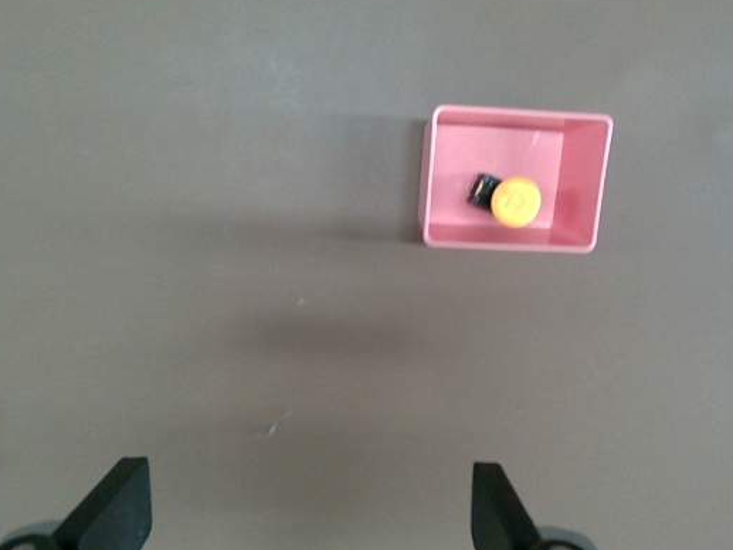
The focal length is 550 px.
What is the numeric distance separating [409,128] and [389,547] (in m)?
0.43

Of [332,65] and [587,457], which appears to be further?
[587,457]

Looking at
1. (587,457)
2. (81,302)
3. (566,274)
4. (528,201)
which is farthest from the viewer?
(587,457)

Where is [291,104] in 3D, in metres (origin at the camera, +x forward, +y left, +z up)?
(0.478, 0.066, 0.149)

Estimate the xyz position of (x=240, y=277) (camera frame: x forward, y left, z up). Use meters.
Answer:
(0.507, 0.117, -0.002)

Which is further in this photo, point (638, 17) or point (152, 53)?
point (638, 17)

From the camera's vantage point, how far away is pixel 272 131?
48.1 centimetres

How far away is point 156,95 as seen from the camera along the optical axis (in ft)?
1.53

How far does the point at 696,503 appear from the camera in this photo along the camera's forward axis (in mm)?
607

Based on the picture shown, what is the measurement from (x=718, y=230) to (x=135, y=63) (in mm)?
562

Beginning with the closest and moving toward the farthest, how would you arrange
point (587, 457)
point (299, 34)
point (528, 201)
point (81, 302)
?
point (528, 201), point (299, 34), point (81, 302), point (587, 457)

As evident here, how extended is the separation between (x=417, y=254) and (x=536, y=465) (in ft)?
0.86

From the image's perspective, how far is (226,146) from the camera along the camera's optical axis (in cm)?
48.1

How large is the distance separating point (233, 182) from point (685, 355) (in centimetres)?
48.2

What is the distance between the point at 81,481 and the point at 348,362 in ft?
0.96

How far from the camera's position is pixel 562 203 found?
50.9 centimetres

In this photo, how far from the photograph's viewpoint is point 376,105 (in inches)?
19.09

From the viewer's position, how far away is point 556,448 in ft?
1.89

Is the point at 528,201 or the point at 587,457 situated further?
the point at 587,457

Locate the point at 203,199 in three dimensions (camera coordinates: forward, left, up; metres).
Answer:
(0.489, 0.147, 0.068)

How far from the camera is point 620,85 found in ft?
1.64

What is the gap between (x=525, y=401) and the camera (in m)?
0.56

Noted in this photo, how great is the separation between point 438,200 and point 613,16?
0.22 metres
